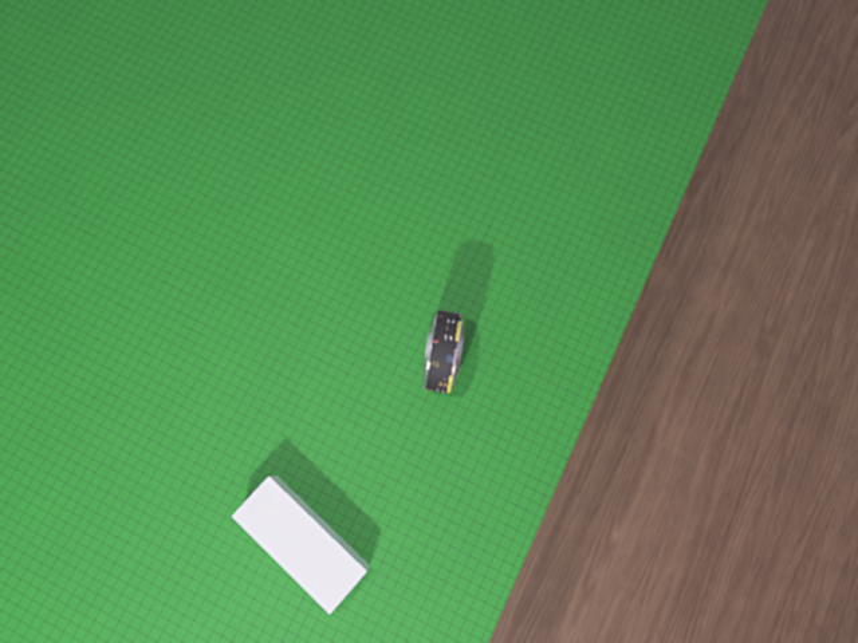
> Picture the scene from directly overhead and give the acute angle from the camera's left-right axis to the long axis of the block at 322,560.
42 degrees.
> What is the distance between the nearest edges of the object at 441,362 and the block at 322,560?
17.1 centimeters.
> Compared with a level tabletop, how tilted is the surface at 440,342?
2 degrees.
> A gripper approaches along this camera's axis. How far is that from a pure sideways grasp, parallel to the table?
78 degrees.
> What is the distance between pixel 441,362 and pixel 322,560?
22.9 centimeters.
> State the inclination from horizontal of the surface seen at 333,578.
0 degrees.
